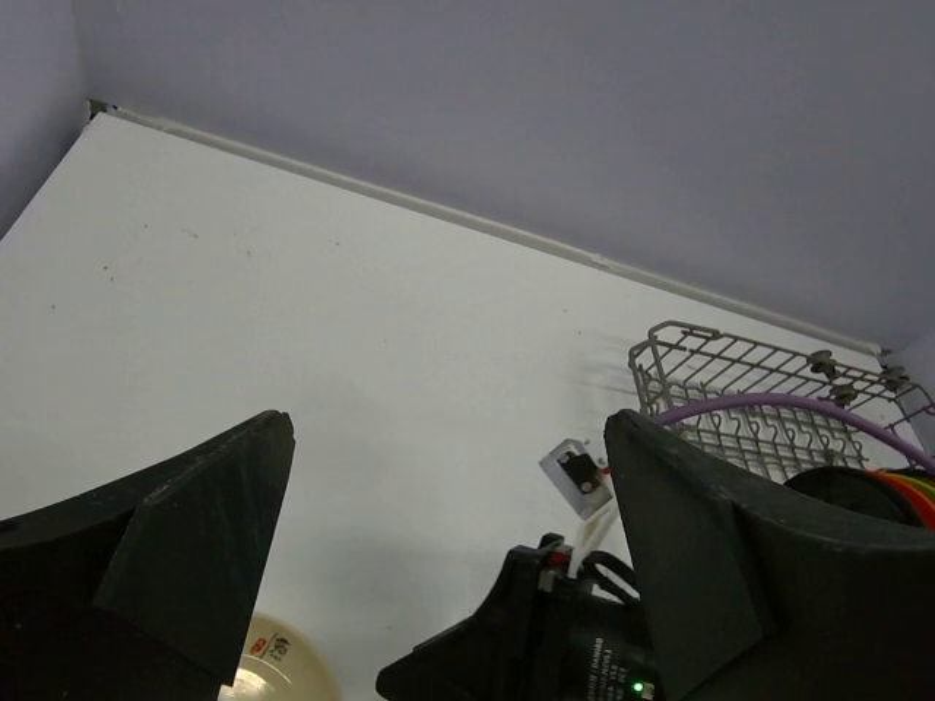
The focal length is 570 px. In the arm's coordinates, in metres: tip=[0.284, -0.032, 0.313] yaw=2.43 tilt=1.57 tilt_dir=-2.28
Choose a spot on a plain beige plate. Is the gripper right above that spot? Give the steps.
Plain beige plate: at (281, 665)
Where the gripper would land: (299, 652)
Error right in the picture ≈ -0.010 m
Error up in the picture ≈ -0.007 m
Picture right, in the arm's axes = (cos(yaw), sin(yaw)) = (cos(2.43), sin(2.43)) = (-0.757, 0.653)
Picture up, in the arm's axes = (-sin(yaw), cos(yaw)) = (-0.653, -0.757)
Move = error right * picture right + error up * picture up = -0.010 * (-0.757, 0.653) + (-0.007) * (-0.653, -0.757) = (0.012, -0.001) m
Target = tip + move = (0.284, -0.032) + (0.012, -0.001) = (0.296, -0.033) m
Length of the move = sqrt(0.012^2 + (-0.001)^2) = 0.012 m
Lined up (within 0.02 m)? 0.012 < 0.02, so yes
